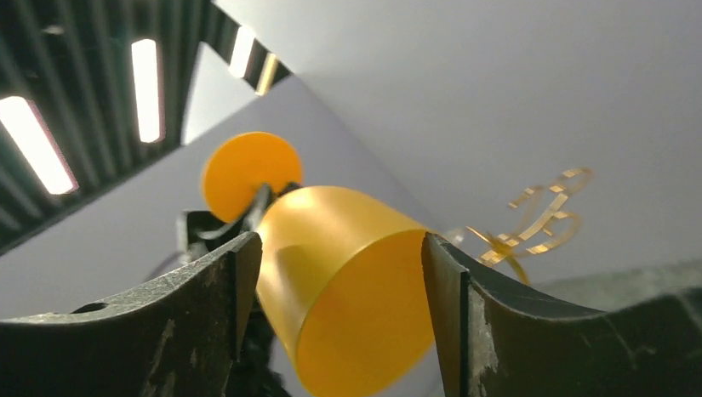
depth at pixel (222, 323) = 0.110 meters
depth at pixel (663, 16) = 0.465 meters
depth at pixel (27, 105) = 2.021 meters
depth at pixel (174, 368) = 0.081 meters
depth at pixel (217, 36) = 2.587 meters
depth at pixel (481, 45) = 0.655 meters
